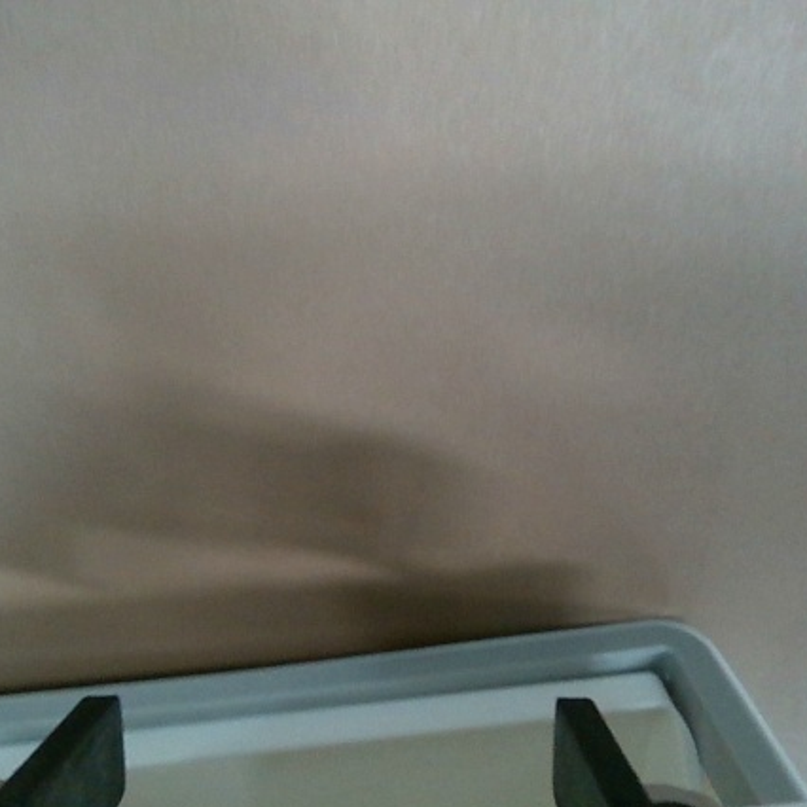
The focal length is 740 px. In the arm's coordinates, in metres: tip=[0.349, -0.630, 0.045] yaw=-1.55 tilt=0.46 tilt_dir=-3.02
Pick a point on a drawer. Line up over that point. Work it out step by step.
Drawer: at (341, 673)
Where the gripper would land: (338, 580)
Error right in the image ≈ -0.001 m
Error up in the image ≈ -0.027 m
Image right, in the arm's axes = (cos(yaw), sin(yaw)) = (cos(-1.55), sin(-1.55)) = (0.021, -1.000)
Image up, in the arm's axes = (-sin(yaw), cos(yaw)) = (1.000, 0.021)
Move = error right · image right + error up · image up = -0.001 · (0.021, -1.000) + (-0.027) · (1.000, 0.021) = (-0.027, 0.000) m
New position = tip + move = (0.349, -0.630) + (-0.027, 0.000) = (0.322, -0.630) m
Distance to move = √((-0.027)² + 0.000²) = 0.027 m
Lined up to begin with (within 0.02 m)? 0.027 ≥ 0.02, so no
